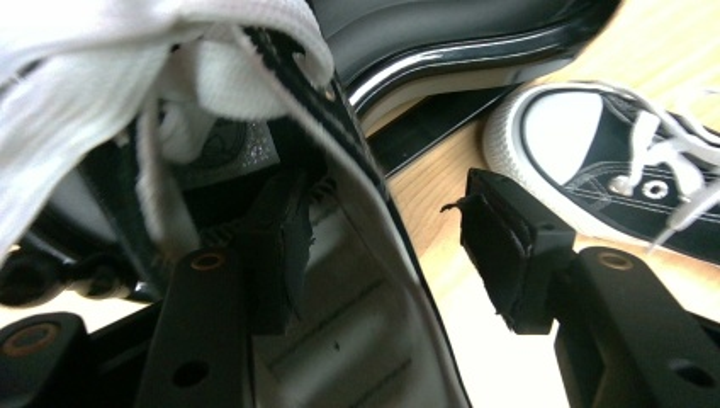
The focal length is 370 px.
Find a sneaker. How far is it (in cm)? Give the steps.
Position in the image: (613, 158)
Edges: (594, 234), (626, 88)
Size in pixels = sqrt((626 - 594)**2 + (234 - 88)**2) = 149 px
Real size ~ 8.9 cm
Depth = focal length * real size / size in pixels = 370 * 8.9 / 149 = 22.1 cm
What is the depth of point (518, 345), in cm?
23.2
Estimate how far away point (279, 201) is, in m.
0.088
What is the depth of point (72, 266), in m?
0.123
